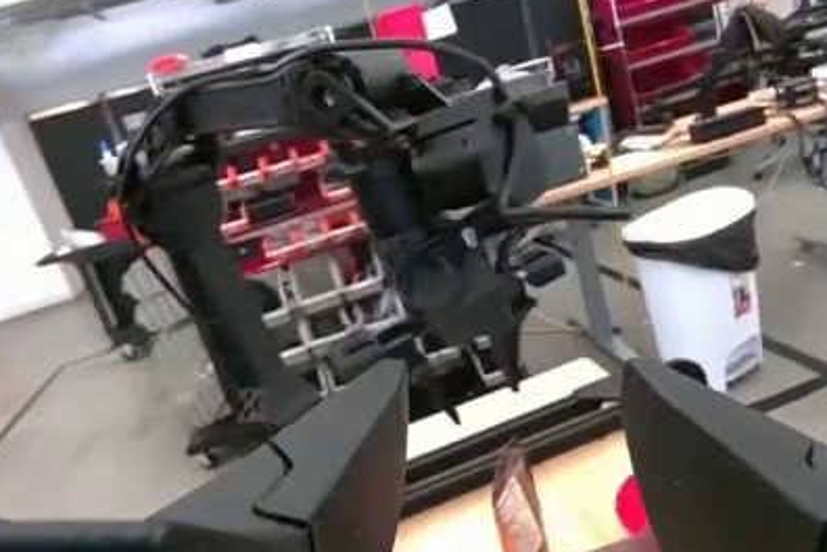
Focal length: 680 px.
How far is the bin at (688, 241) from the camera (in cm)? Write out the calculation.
Real size ~ 35.8 cm
Edges: (644, 292), (755, 287)
Apparent size = sqrt((755 - 644)**2 + (292 - 287)**2) = 111 px
Distance = focal length * real size / apparent size = 680 * 35.8 / 111 = 219.3 cm
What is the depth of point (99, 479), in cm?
272.5
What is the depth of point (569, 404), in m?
0.771
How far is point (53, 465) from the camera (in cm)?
298.8
